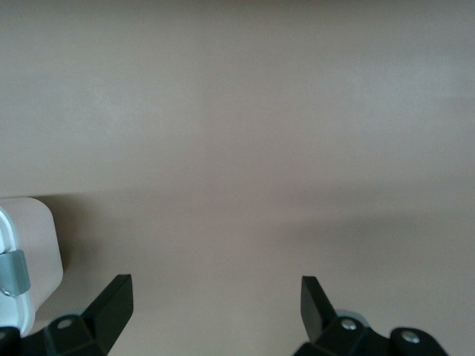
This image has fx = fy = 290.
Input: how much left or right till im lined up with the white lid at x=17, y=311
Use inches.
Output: 12.5 in left.
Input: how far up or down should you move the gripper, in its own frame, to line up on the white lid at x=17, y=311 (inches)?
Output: 6.6 in down.
